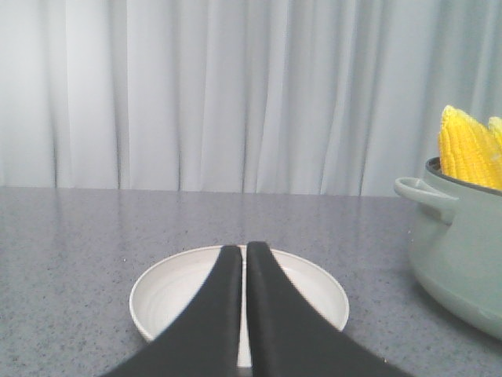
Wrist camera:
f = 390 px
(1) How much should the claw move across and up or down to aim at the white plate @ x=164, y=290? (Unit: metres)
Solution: left 0.074 / down 0.179
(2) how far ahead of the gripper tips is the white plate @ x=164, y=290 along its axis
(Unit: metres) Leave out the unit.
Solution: 0.217
